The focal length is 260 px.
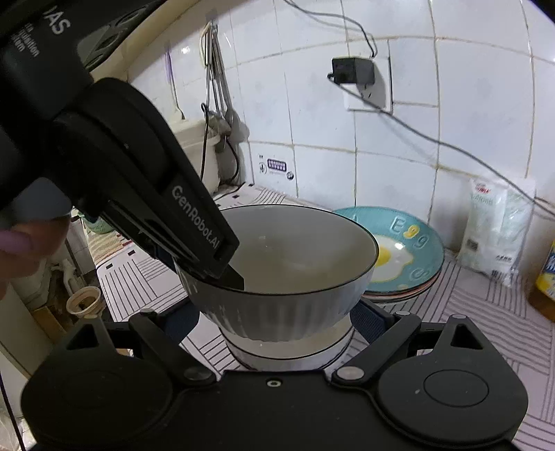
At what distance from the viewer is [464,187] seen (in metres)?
0.31

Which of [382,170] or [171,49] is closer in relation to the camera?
[382,170]

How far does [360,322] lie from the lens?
0.376ft

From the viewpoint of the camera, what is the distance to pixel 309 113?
458 millimetres

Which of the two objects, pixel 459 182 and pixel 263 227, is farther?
pixel 459 182

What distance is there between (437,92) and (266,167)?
1.448 ft

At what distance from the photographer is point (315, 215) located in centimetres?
17.4

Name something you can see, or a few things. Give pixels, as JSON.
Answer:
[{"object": "small white bowl", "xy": [295, 353]}]

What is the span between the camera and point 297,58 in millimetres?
400

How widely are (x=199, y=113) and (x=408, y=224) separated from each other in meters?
0.68

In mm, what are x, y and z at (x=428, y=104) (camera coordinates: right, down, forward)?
(234, -207, 289)

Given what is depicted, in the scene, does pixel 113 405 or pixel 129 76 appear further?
pixel 129 76

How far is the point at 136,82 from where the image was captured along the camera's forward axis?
95.6cm

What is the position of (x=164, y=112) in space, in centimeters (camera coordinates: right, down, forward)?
(-44.0, -53.0, 88.0)

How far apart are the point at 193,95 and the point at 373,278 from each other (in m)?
0.74

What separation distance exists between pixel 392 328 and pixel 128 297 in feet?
1.30

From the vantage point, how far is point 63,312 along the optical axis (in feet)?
4.04

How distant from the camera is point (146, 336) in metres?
0.07
